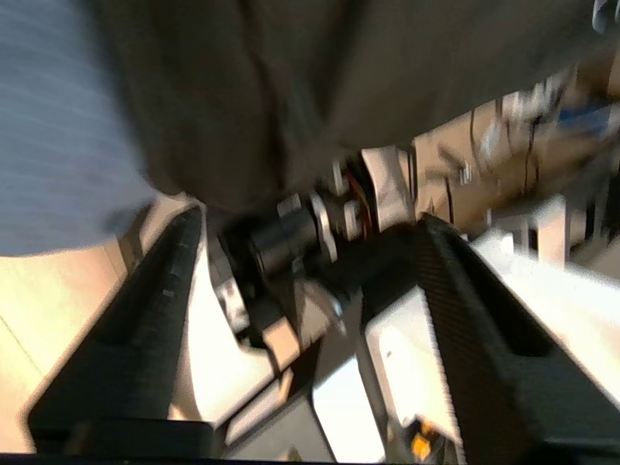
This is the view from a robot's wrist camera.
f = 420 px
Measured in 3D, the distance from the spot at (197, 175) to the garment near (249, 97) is 4.1 cm.
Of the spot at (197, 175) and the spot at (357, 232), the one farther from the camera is the spot at (357, 232).
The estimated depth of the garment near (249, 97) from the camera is 16.6 cm.
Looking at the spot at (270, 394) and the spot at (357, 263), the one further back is the spot at (357, 263).
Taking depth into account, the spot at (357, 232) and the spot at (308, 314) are 30.1 cm apart.
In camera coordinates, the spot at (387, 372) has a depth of 38.8 cm.
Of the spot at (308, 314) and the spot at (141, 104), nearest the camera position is the spot at (141, 104).
